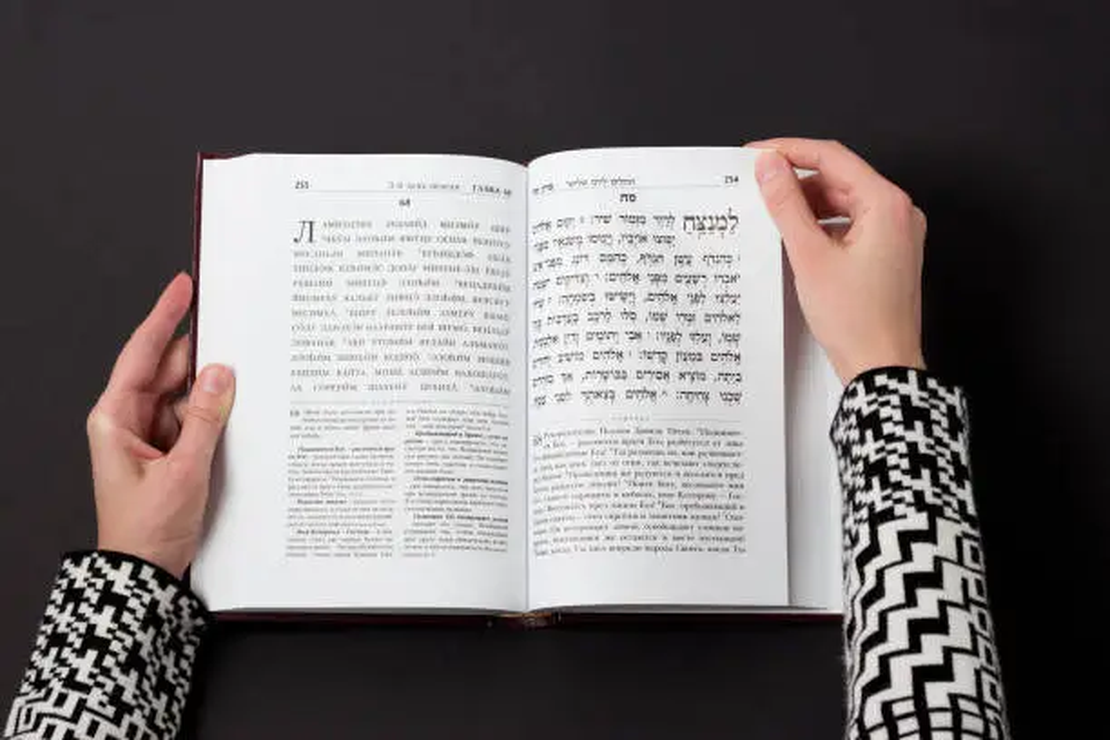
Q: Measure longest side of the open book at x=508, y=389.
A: 0.311 m
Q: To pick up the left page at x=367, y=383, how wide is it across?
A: 0.160 m
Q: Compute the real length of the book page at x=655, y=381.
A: 0.222 m
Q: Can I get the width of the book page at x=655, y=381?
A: 0.124 m
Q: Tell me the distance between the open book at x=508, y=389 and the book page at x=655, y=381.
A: 0.073 m
